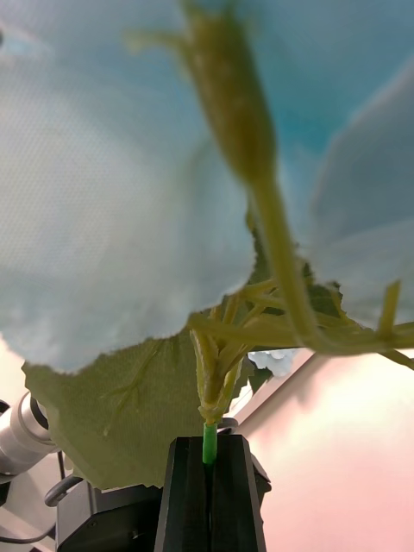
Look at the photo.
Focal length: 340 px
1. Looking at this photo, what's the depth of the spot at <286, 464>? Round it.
45 centimeters
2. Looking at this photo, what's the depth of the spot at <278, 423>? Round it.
52 centimeters
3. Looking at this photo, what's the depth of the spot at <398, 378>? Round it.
42 centimeters
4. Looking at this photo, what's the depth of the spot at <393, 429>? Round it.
37 centimeters
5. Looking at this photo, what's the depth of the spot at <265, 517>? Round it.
42 centimeters
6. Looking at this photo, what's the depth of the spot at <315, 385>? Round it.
52 centimeters
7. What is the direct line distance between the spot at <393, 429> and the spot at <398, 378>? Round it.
7 centimeters
